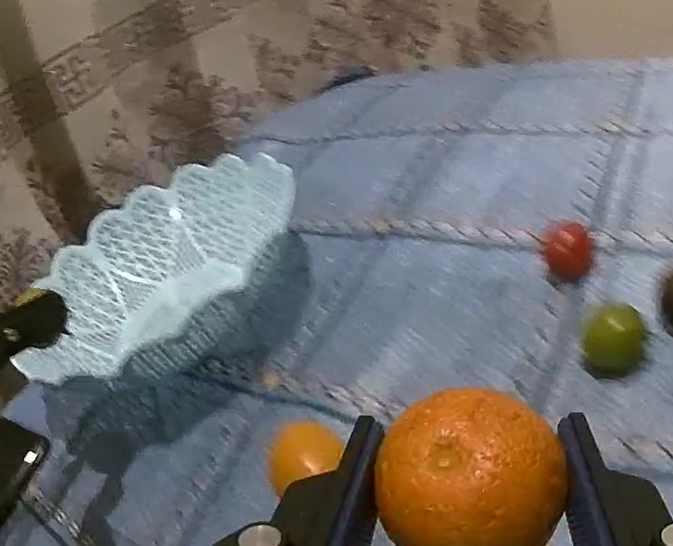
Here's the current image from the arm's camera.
How far is the point at (227,379) from where the picture was taken? Measure in cm. Answer in JSON.
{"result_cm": 30.8}

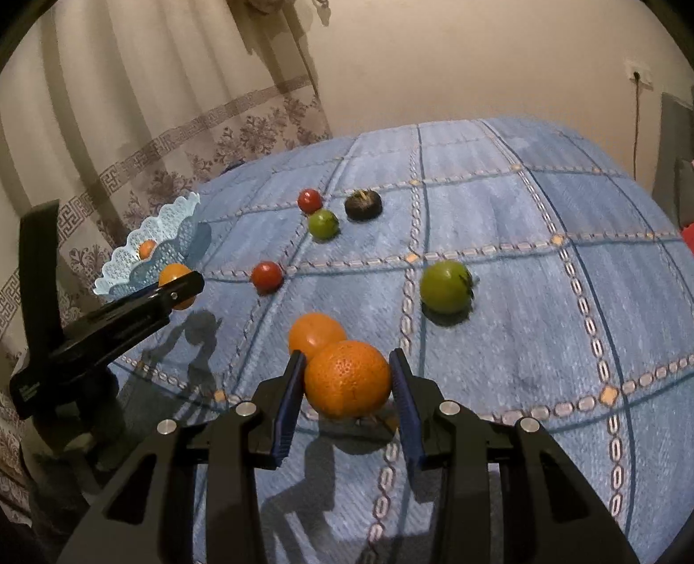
How far is the point at (471,212) from where the picture was taken? Measure in cm. Answer in JSON.
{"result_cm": 22.8}

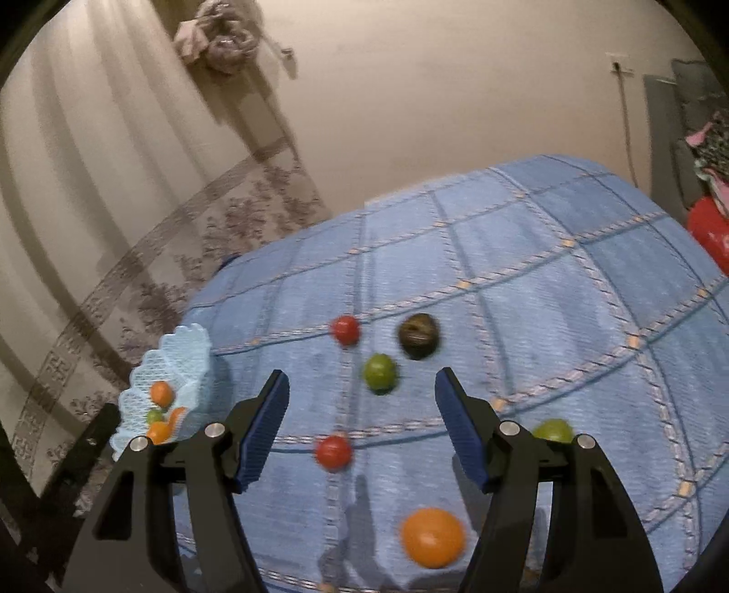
How far is the point at (300,226) from where the picture was taken? Measure in cm. Answer in JSON.
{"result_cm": 113.7}

